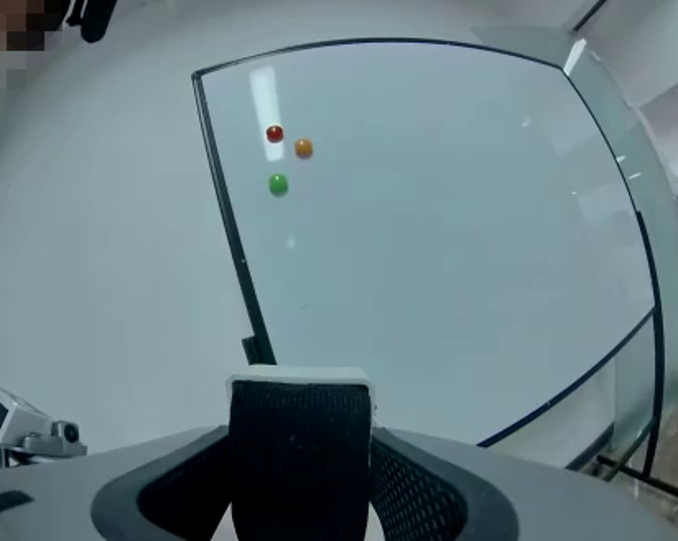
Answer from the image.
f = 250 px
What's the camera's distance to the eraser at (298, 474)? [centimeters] 7.5 centimeters.
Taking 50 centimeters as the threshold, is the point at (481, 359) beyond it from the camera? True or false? False.
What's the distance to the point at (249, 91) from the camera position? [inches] 16.6 inches.
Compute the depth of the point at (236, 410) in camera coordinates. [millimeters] 82 millimeters.
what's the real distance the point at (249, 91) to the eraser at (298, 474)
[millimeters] 577 millimeters.
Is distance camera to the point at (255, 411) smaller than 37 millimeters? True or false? False.
